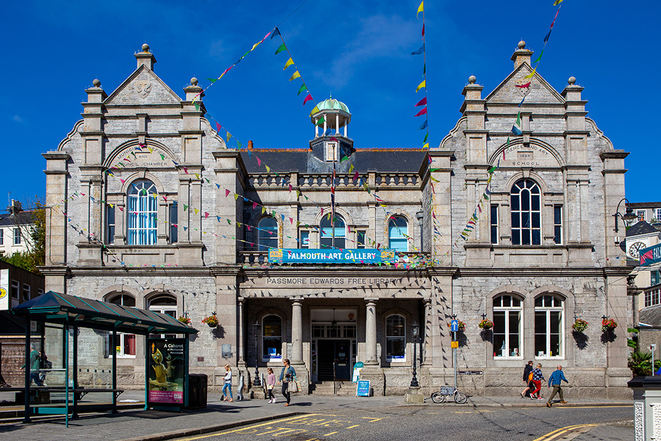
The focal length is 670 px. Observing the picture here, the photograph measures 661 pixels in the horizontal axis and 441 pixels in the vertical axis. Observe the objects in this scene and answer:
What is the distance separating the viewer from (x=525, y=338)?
27438 millimetres

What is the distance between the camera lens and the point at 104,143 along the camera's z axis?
2905 cm

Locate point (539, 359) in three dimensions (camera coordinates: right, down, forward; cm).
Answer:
(854, 567, 2738)

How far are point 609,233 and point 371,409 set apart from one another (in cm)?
1299

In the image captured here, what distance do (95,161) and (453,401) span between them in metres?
17.7

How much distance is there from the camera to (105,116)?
2908cm

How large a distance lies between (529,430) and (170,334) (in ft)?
39.6

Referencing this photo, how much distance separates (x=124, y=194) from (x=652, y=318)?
38556 mm

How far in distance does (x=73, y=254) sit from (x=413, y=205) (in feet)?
49.6

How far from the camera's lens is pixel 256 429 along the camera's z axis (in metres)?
16.8

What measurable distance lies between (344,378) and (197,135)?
41.0 feet

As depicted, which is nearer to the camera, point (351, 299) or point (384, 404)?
point (384, 404)

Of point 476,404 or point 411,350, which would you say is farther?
point 411,350

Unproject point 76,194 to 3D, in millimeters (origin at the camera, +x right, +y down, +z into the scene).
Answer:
(-10823, -1098, 28562)

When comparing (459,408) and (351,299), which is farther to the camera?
(351,299)

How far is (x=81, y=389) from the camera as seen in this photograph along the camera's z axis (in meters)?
17.0

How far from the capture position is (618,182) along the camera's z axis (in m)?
28.3

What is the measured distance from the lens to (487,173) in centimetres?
2858

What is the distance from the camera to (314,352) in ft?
99.1

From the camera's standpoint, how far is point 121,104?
95.8 feet

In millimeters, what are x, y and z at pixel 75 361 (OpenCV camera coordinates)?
(-6215, 3434, 16359)
